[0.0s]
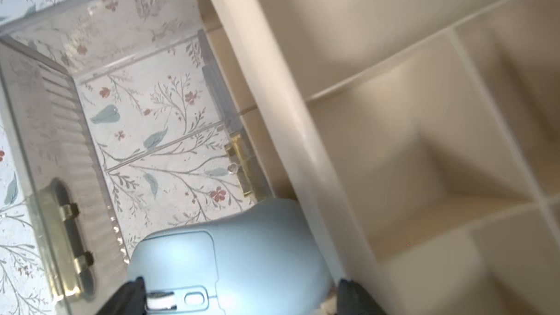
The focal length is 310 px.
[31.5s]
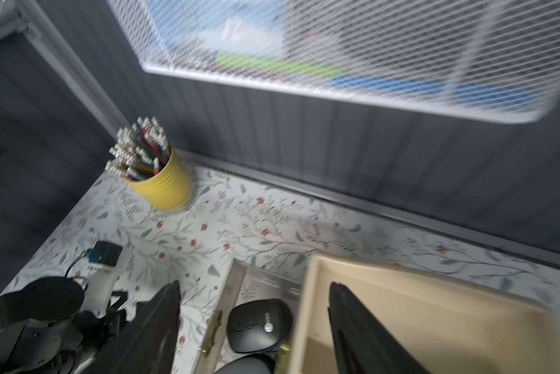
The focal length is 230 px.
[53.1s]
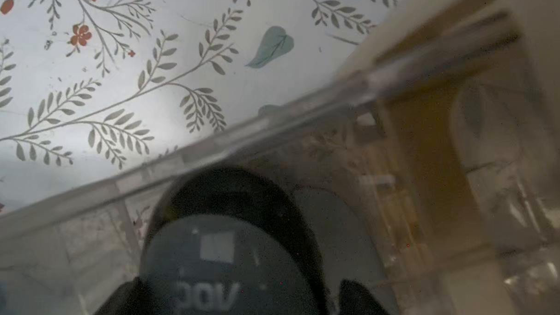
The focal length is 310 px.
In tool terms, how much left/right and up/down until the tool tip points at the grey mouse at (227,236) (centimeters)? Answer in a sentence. In the wrist camera view, aligning the jaws with the grey mouse at (227,236) takes a move of 0.6 cm to the left and 2.5 cm up.
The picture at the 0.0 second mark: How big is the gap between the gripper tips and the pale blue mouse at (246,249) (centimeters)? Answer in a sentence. The pale blue mouse at (246,249) is located 5.1 cm from the end effector's fingertips.
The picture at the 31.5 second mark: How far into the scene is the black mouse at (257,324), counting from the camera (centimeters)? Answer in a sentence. The black mouse at (257,324) sits 31.0 cm from the camera.
